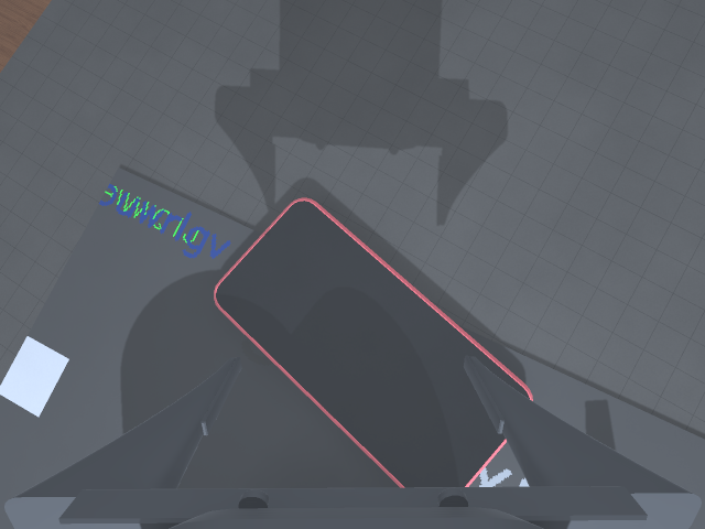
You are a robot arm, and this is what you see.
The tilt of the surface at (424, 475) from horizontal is 0 degrees.
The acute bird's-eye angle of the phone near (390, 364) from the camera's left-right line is 42 degrees.
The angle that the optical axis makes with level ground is 82 degrees.
